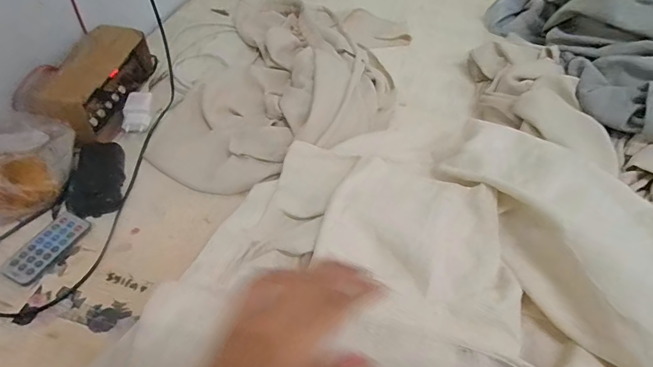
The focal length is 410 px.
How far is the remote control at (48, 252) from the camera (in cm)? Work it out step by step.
Edge pixels: (10, 279), (80, 217)
Physical size parallel to the image plane: about 9.7 cm
Apparent size = sqrt((80 - 10)^2 + (279 - 217)^2) = 94 px
Distance from the camera = focal length * physical size / apparent size = 410 * 9.7 / 94 = 42.3 cm
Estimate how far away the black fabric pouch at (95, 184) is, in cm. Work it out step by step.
Edge pixels: (95, 142), (95, 217)
Physical size parallel to the image plane: about 8.9 cm
Apparent size = 217 - 142 = 75 px
Distance from the camera = focal length * physical size / apparent size = 410 * 8.9 / 75 = 48.7 cm
